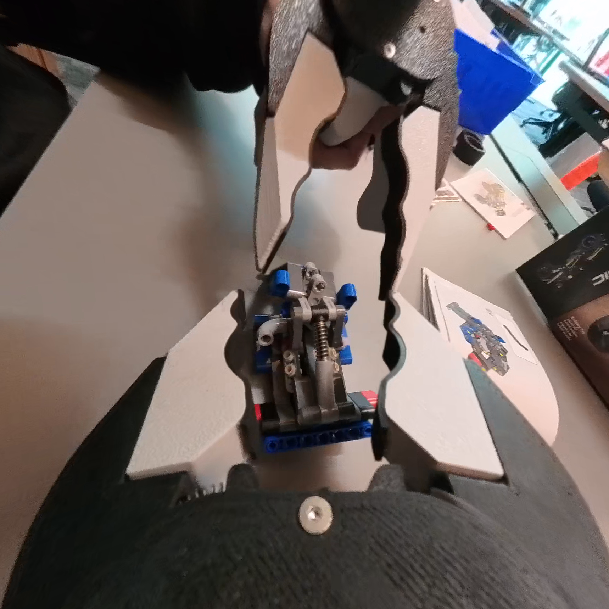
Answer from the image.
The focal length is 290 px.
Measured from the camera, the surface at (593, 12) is 375.1 cm away.
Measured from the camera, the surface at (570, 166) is 216.9 cm away.
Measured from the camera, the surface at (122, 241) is 18.0 cm away.
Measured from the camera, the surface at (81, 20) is 22.6 cm away.
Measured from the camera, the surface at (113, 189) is 19.8 cm away.
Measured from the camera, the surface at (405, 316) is 10.8 cm away.
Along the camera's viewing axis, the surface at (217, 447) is 6.5 cm out.
